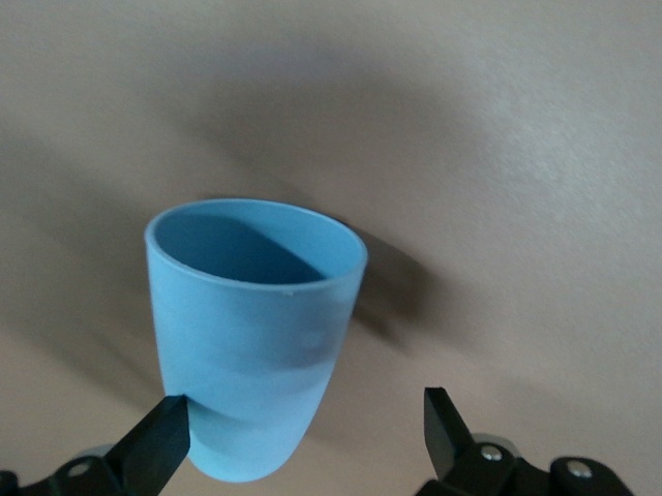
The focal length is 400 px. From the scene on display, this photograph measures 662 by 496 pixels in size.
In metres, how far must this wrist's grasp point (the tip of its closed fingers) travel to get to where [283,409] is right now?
0.02

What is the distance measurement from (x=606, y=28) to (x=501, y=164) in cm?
5.2

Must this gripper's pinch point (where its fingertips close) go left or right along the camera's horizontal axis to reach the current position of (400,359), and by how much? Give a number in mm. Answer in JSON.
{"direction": "right", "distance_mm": 42}

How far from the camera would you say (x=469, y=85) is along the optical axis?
0.468 feet

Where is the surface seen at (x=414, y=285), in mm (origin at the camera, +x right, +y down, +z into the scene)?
(35, 15, 172)

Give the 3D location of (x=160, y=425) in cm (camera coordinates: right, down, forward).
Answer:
(-5.5, 5.6, 12.6)

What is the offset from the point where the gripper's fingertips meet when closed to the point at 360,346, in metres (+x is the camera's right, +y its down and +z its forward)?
(0.023, -0.015, 0.022)

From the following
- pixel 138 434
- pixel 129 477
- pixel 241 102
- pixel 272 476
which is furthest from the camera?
pixel 272 476

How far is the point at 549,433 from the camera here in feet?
0.60

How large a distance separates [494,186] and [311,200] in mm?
72

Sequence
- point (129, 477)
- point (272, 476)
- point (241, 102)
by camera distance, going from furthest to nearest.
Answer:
point (272, 476) → point (241, 102) → point (129, 477)

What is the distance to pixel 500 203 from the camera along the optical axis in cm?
15.4

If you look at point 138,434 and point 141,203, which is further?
point 141,203

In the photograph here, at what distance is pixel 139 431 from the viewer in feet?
0.39

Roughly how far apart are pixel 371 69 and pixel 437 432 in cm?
12.9

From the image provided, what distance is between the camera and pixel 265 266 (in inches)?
7.00

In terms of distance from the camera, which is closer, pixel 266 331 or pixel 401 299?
pixel 266 331

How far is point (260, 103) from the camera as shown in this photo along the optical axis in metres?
0.16

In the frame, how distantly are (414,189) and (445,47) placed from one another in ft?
0.17

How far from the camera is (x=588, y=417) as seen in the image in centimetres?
17.7

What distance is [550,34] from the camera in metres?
0.13

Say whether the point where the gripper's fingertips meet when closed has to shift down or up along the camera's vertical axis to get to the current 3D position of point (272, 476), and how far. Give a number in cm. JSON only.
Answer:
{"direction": "down", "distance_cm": 6.8}

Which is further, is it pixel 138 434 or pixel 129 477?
pixel 138 434

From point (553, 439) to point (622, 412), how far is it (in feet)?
0.10

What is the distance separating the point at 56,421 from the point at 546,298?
0.28 metres

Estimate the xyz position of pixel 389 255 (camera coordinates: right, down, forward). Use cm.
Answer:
(2.4, 0.3, 16.9)

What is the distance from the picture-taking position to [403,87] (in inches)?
5.78
